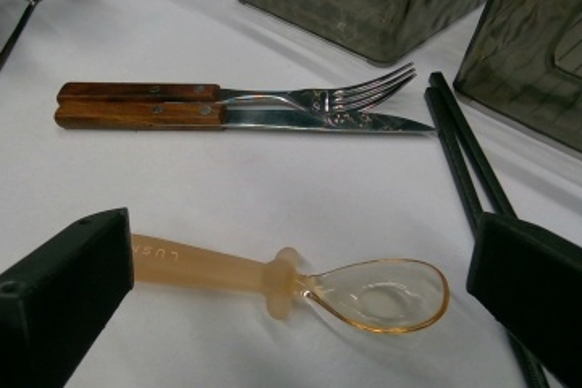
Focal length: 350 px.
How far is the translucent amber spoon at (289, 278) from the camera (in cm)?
13.3
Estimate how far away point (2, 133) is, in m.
0.205
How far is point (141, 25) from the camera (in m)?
0.270
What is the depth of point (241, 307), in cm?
13.0
